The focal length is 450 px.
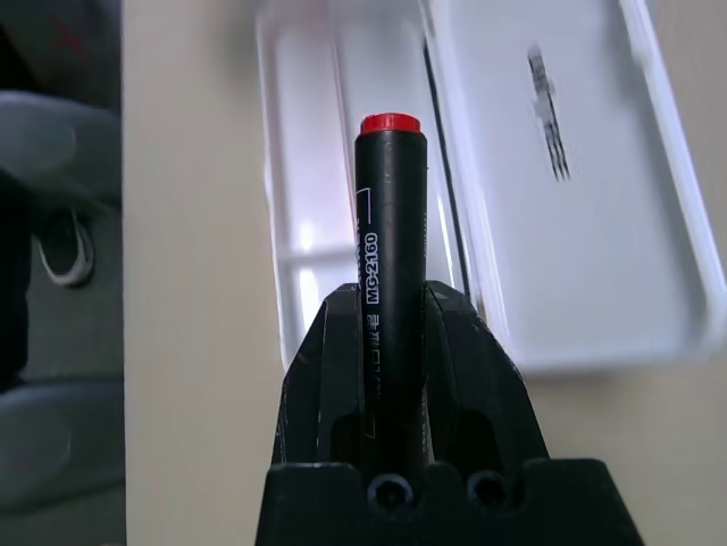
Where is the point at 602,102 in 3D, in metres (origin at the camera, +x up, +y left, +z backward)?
(0.057, -0.082, -0.148)

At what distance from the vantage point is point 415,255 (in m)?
0.120

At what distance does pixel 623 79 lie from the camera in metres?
0.140

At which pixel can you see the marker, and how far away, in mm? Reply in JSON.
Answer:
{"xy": [389, 284], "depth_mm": 118}

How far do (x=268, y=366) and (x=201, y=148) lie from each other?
0.370 feet

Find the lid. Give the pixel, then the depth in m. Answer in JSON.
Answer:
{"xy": [591, 193], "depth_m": 0.152}

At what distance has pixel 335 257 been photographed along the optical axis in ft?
0.681

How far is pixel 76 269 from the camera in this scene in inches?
36.62

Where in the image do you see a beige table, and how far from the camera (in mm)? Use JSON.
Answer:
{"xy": [193, 229], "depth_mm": 213}

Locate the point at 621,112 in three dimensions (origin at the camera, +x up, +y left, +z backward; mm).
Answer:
(51, -85, -141)

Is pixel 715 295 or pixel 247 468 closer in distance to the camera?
pixel 715 295

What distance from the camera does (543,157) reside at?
0.171m

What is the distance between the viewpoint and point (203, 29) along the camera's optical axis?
0.774 ft

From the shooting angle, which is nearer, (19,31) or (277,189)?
(277,189)

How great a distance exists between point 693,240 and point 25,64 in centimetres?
130.5

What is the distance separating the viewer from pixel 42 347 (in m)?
0.937

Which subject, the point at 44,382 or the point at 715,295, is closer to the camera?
the point at 715,295

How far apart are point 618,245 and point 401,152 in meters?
0.080

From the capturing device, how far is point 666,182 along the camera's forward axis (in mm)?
128
